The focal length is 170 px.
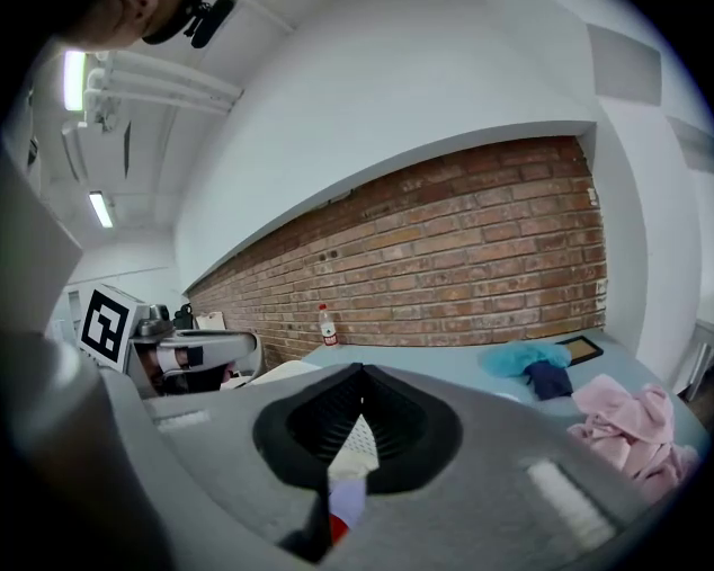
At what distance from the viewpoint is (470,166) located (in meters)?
0.43

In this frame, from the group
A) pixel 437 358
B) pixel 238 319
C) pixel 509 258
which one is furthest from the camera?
pixel 238 319

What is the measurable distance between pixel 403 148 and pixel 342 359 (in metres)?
0.80

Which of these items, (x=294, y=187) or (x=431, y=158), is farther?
(x=294, y=187)

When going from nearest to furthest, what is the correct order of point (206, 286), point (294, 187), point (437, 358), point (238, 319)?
point (437, 358)
point (294, 187)
point (238, 319)
point (206, 286)

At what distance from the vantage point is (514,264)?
42.9 centimetres

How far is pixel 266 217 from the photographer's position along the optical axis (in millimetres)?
750

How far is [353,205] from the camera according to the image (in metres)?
0.67

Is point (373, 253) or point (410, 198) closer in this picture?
point (410, 198)

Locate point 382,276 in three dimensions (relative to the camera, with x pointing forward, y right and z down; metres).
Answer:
(0.667, 0.101, -0.036)

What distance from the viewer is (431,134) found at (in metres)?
0.36

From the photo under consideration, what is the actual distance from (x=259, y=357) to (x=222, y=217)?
3.386ft

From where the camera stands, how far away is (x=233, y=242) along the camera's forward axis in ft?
3.19

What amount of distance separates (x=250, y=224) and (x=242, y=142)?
0.62 m

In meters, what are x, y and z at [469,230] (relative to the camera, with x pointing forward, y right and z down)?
(0.484, 0.369, -0.180)

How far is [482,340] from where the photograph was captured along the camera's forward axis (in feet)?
1.70

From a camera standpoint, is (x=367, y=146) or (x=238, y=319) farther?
(x=238, y=319)

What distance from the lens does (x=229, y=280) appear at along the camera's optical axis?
1.40 meters

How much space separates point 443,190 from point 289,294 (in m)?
0.91

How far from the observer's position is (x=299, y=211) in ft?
2.33

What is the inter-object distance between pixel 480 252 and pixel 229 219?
55.73 inches

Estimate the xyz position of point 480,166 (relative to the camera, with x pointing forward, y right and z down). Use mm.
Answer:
(414, 407, -393)

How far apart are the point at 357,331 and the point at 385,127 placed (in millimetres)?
801
